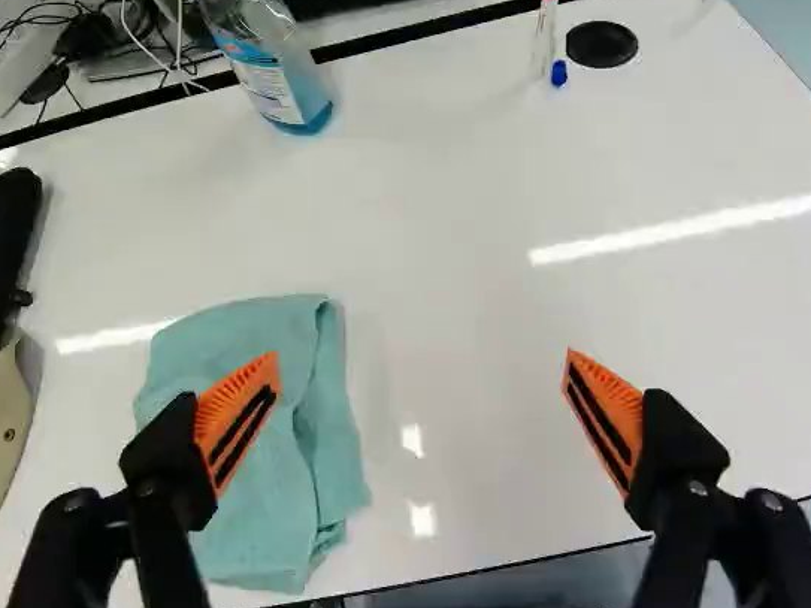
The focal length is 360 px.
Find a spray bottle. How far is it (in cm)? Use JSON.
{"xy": [311, 105], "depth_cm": 41.9}
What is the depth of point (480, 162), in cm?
40.1
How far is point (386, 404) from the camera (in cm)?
31.0
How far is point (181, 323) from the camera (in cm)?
34.0
